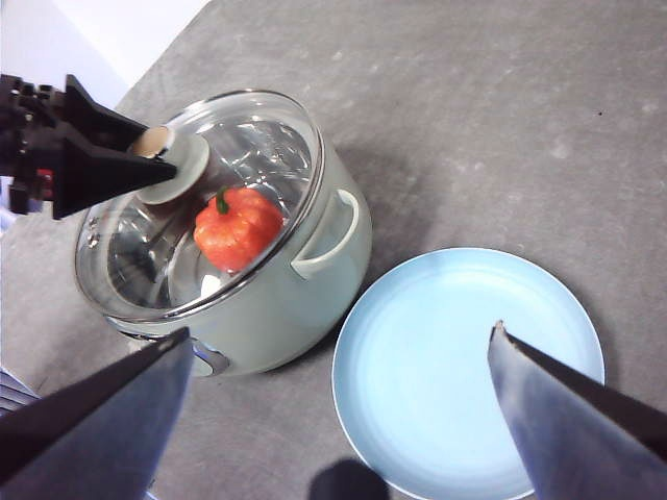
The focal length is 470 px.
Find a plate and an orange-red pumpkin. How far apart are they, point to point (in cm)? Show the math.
Plate: at (469, 365), depth ≈ 36.9 cm
Orange-red pumpkin: at (238, 230), depth ≈ 40.5 cm
Difference in the image plane ≈ 21.8 cm
Depth difference = 40.5 − 36.9 = 3.6 cm
Straight-line distance = √(difference in the image plane² + depth difference²) = √(21.8² + 3.6²) = 22.1 cm
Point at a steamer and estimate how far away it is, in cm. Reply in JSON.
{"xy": [314, 293], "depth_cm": 36.7}
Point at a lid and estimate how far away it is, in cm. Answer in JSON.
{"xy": [262, 136], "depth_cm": 45.1}
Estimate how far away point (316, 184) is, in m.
0.351
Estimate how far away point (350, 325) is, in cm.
40.7
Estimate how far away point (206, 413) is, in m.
0.441
